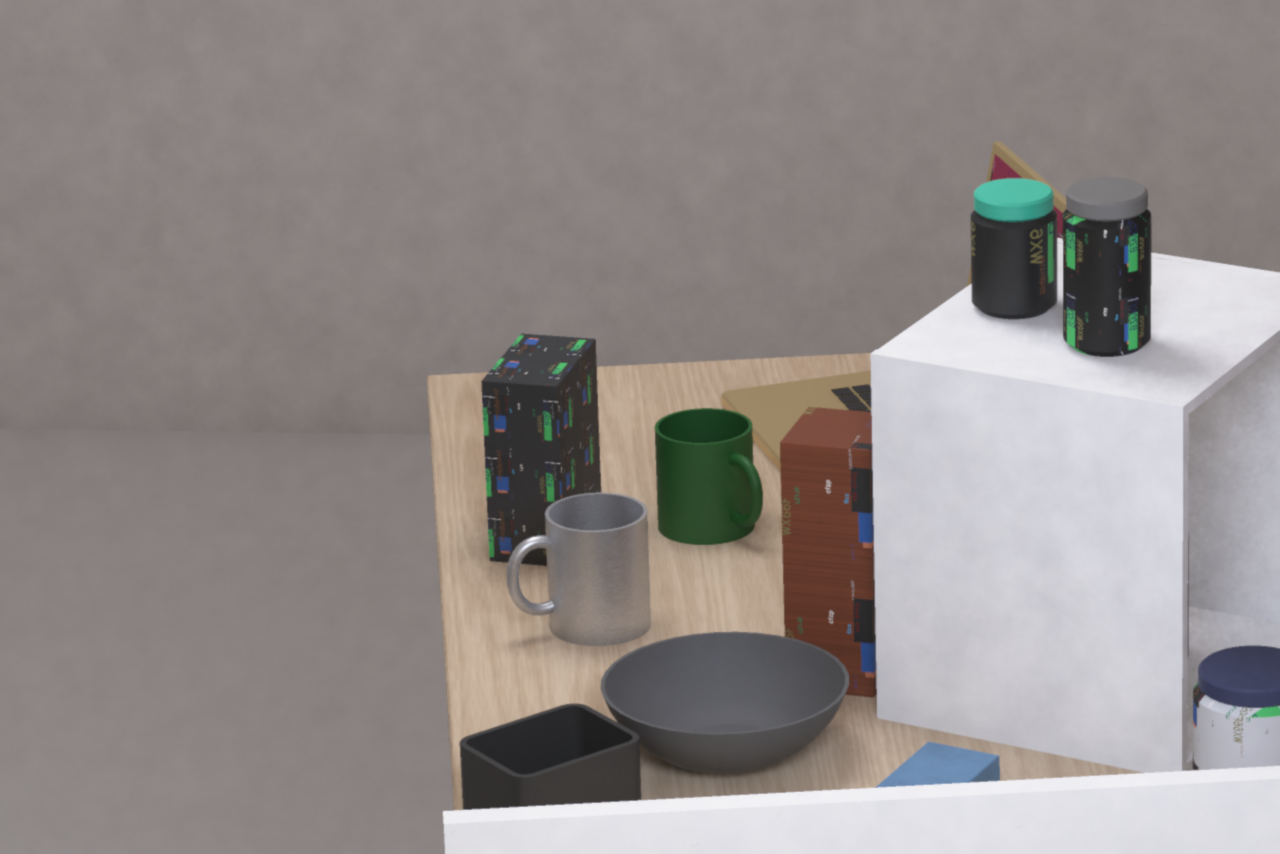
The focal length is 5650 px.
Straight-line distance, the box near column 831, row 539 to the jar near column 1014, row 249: 1 foot.
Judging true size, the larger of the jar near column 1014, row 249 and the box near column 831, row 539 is the box.
